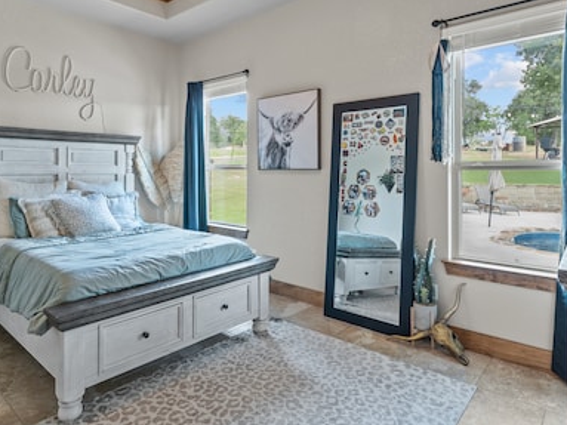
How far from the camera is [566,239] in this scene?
2.52m

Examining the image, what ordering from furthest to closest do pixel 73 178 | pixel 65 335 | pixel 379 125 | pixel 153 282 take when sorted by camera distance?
pixel 73 178, pixel 379 125, pixel 153 282, pixel 65 335

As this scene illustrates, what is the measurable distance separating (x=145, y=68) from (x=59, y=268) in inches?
121

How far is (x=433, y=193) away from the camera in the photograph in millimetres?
3053

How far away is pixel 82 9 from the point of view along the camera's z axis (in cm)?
362

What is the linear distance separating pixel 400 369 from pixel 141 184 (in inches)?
130

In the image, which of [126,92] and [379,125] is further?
[126,92]

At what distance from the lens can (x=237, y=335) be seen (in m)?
3.03

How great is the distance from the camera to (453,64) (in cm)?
290

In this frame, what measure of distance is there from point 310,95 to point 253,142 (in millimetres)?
848

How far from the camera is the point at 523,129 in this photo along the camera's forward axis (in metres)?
2.73

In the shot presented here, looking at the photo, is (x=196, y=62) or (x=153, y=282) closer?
(x=153, y=282)

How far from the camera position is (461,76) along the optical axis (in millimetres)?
2901

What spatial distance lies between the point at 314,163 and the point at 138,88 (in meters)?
2.35

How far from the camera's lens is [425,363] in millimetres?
2752

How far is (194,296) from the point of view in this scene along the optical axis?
2.57 m

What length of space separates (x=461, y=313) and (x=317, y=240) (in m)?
1.27

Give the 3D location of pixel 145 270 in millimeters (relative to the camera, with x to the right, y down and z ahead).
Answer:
(-837, 340, 2352)

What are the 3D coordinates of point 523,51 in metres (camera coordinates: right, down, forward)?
(1.60, -1.10, 2.69)

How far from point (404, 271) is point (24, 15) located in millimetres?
4091

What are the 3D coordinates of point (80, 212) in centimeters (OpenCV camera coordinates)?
(-169, -1, 314)

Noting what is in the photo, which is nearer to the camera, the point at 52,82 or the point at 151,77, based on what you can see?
the point at 52,82

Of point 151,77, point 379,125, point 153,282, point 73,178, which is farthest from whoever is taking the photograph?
point 151,77
